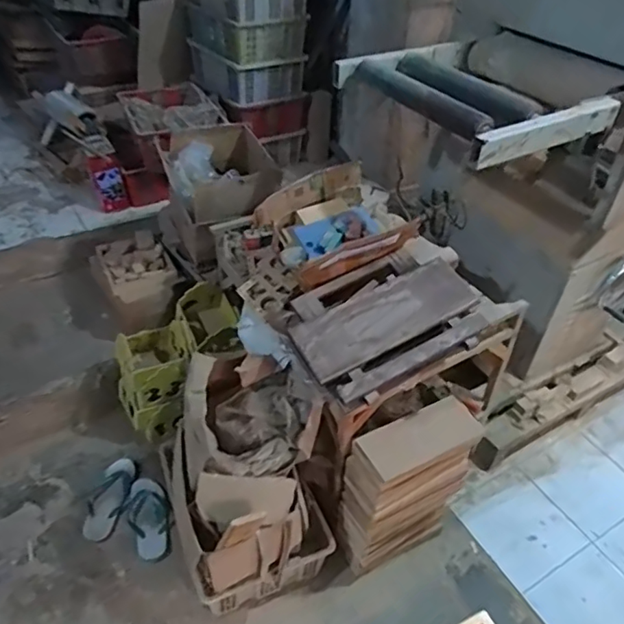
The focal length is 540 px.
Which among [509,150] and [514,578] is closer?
[509,150]

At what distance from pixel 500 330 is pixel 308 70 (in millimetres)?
1537

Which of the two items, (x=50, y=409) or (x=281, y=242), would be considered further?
(x=50, y=409)

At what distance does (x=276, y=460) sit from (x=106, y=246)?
100.8cm

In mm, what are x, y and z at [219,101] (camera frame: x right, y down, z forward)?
(-374, -855, 2179)

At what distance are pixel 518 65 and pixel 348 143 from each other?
124.4 centimetres

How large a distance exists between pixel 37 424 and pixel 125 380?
30.4 cm

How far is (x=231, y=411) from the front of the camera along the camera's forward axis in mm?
1294

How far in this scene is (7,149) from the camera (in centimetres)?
230.1

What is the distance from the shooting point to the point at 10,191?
2.09 m

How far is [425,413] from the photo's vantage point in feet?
4.26

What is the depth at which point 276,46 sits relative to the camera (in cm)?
216.2

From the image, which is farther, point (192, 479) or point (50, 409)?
point (50, 409)

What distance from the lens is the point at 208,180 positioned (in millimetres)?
1561

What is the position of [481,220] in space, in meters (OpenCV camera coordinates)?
(0.565, -0.306, 1.798)

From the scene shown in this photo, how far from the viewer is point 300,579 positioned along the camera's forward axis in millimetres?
1421

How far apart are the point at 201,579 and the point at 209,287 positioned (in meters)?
0.84

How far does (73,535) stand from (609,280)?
68.63 inches

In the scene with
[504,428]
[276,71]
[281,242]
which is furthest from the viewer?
[276,71]

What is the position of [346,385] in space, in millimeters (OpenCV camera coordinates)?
(71, 150, 1104)

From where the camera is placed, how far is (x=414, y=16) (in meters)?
2.07

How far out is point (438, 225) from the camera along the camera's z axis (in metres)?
1.84

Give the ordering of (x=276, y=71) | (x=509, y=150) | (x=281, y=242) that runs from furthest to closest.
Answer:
(x=276, y=71), (x=281, y=242), (x=509, y=150)
